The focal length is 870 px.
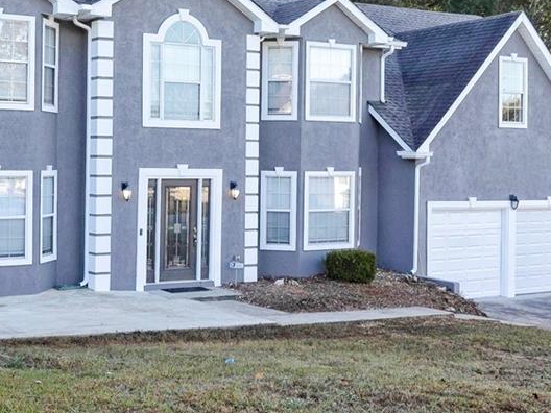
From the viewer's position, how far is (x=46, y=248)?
51.8 feet

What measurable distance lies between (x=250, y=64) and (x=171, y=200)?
129 inches

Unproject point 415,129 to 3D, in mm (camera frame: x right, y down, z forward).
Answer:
(3076, -1701, 19395)

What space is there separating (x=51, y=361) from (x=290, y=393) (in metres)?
2.91

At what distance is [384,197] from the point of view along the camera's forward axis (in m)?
19.7

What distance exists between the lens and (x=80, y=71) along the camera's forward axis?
53.2ft

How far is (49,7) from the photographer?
15.3 metres

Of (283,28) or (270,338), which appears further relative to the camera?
(283,28)

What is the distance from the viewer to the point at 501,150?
20.4 meters

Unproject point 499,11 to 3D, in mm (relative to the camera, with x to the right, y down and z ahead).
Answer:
(9734, -8516, 38425)

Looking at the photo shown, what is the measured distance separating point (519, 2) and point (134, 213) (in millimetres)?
27840

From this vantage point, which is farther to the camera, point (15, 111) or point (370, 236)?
point (370, 236)

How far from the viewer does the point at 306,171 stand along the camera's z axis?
60.2ft

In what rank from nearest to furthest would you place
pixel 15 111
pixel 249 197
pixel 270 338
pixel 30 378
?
pixel 30 378, pixel 270 338, pixel 15 111, pixel 249 197

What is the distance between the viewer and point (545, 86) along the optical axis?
69.0ft

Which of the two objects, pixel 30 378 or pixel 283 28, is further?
pixel 283 28

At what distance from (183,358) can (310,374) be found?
73.1 inches

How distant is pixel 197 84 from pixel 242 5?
185 cm

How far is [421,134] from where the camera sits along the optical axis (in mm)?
19142

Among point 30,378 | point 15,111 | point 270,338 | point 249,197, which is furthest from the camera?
point 249,197

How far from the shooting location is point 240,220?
17.7m

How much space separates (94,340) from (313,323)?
368 cm

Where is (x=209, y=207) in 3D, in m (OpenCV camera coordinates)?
(-1.33, 0.01, 17.35)
